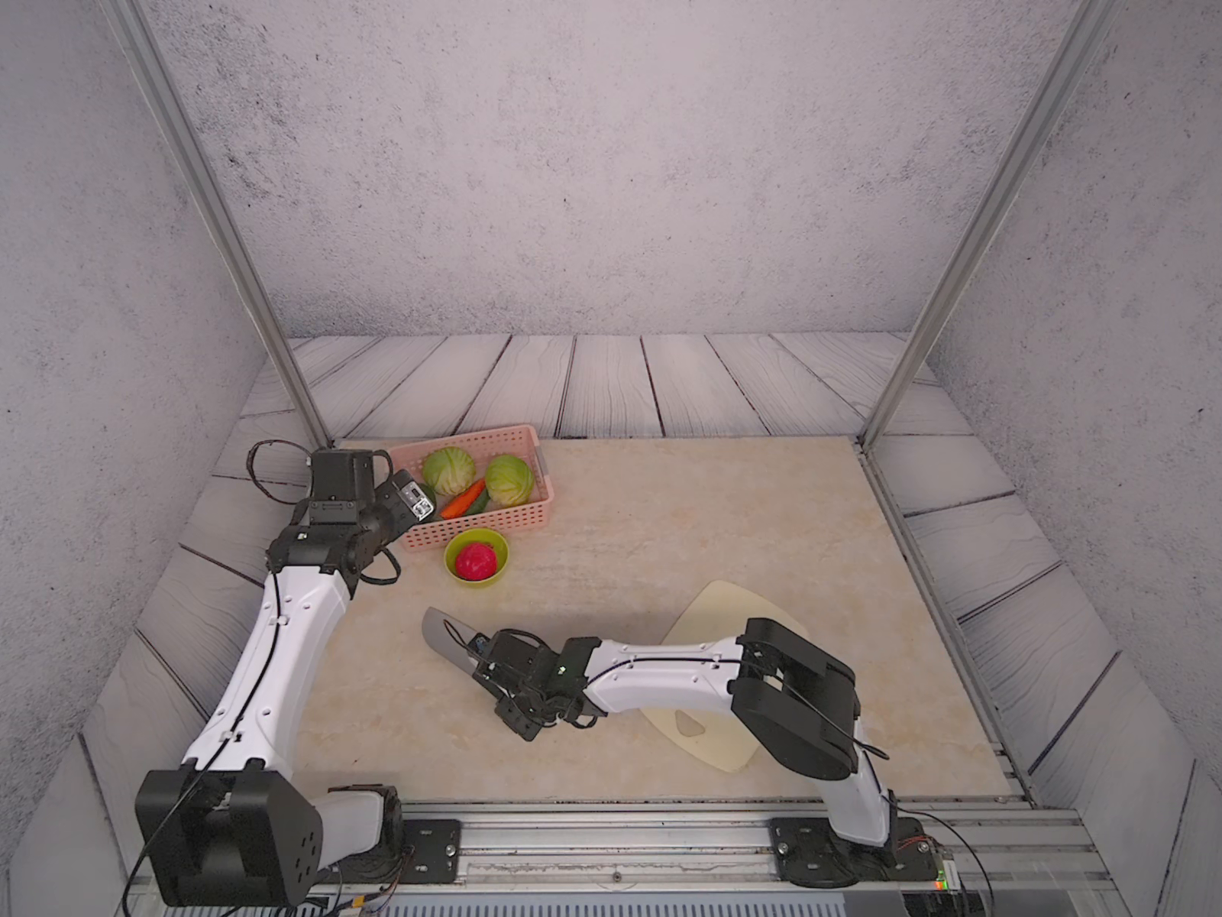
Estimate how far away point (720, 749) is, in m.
0.827
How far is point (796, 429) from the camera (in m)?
1.264
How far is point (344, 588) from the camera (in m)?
0.542
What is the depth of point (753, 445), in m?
1.238
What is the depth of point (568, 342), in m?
1.094
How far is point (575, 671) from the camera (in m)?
0.628
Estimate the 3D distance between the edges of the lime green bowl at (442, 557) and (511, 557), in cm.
11.7
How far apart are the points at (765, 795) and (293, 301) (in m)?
1.090
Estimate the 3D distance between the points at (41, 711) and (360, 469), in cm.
41.1
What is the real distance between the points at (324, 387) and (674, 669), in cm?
93.1
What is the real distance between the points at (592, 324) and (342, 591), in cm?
70.4
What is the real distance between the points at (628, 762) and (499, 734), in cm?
19.2
